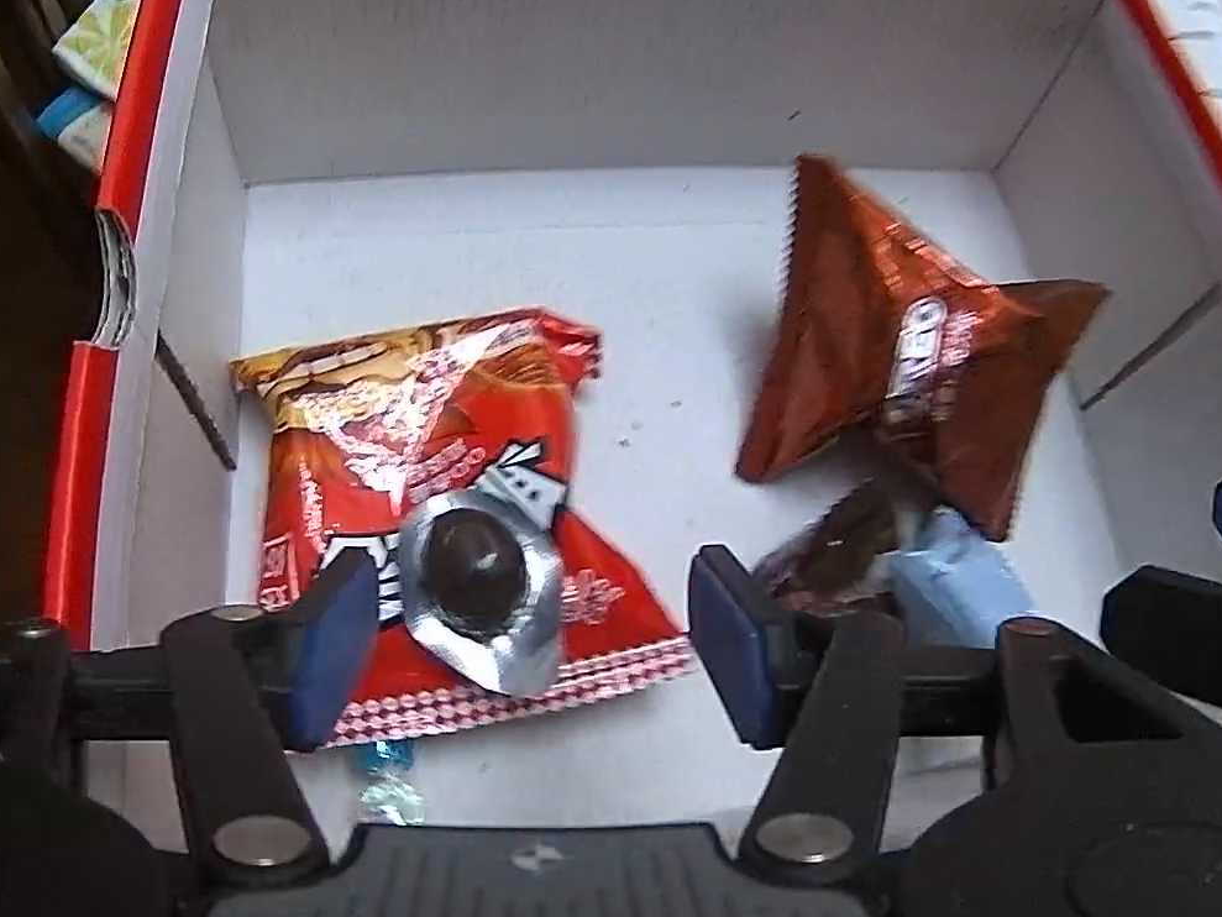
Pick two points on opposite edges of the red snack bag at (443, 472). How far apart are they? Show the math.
Real size: about 9.8 cm
Edge pixels: (415, 328), (493, 720)
Size in pixels = sqrt((493 - 415)^2 + (720 - 328)^2) = 400 px
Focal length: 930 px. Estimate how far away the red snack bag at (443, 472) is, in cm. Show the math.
Depth = focal length * real size / size in pixels = 930 * 9.8 / 400 = 22.8 cm
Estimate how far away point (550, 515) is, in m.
0.206
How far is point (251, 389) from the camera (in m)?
0.253
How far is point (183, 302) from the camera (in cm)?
20.1
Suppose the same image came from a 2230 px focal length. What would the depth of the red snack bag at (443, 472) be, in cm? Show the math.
Depth = focal length * real size / size in pixels = 2230 * 9.8 / 400 = 54.6 cm
